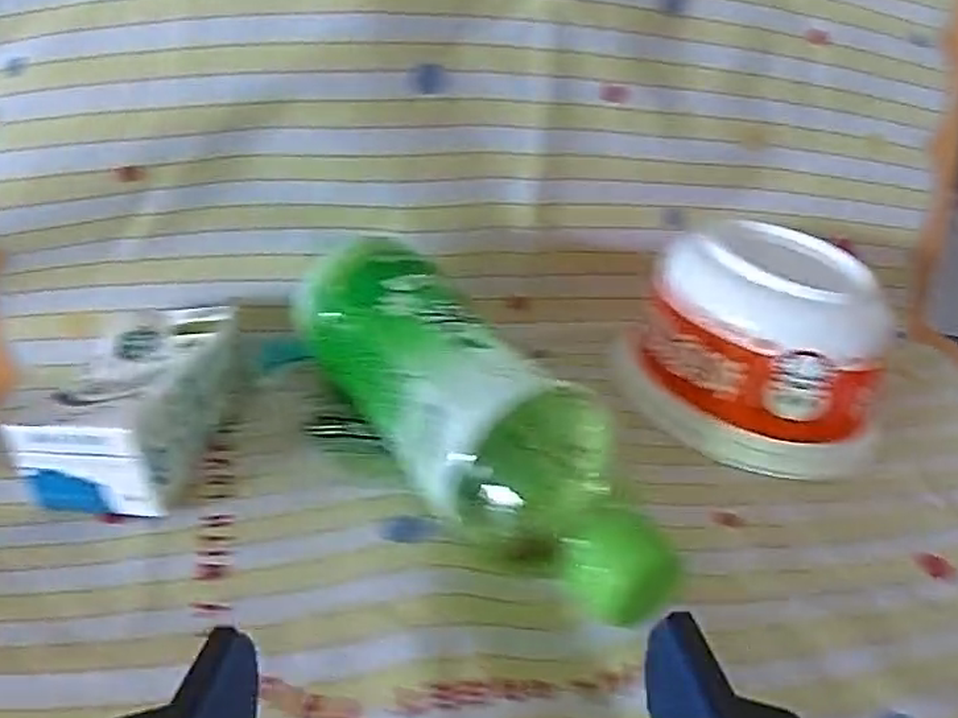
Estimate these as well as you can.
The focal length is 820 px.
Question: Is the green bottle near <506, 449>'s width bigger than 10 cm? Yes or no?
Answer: no

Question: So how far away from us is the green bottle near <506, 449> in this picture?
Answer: The depth is 25.9 cm.

